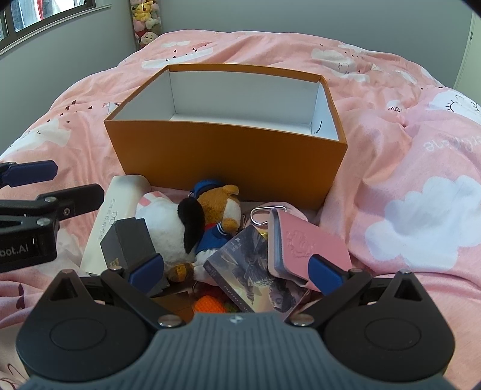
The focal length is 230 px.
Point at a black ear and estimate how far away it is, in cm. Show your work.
Position in the image: (189, 210)
Endpoints: (187, 197), (196, 243)
Span in pixels = √((196 - 187)² + (243 - 197)²) = 47 px
True span ≈ 4.7 cm
Depth = focal length × true span / span in pixels = 230 × 4.7 / 47 = 23.0 cm
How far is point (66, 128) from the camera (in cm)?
33.8
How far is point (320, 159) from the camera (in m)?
0.233
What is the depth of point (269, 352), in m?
0.045
